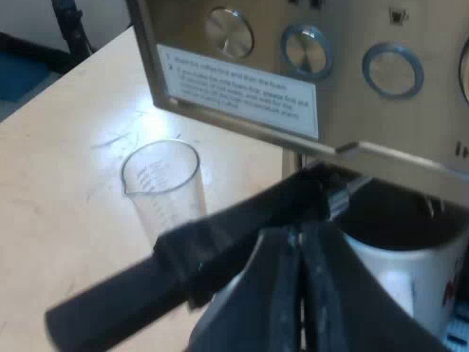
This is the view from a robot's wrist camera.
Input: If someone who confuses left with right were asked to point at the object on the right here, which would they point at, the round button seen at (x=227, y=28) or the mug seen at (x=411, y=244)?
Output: The round button
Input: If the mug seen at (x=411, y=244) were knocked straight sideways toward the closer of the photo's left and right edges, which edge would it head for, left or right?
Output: Right
